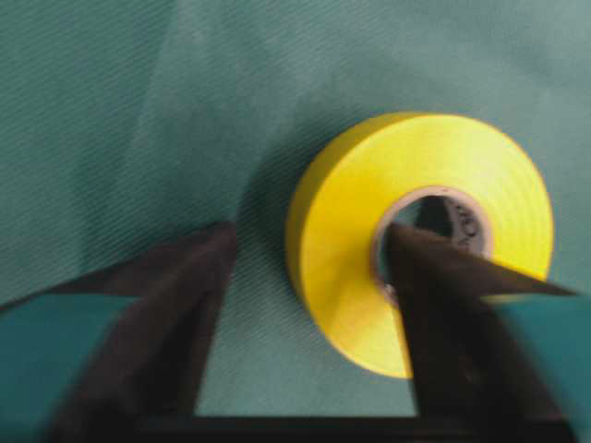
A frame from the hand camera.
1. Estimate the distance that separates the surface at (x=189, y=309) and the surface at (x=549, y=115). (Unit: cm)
12.3
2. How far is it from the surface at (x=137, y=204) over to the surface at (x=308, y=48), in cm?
6.1
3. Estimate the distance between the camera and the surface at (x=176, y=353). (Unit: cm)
13.2
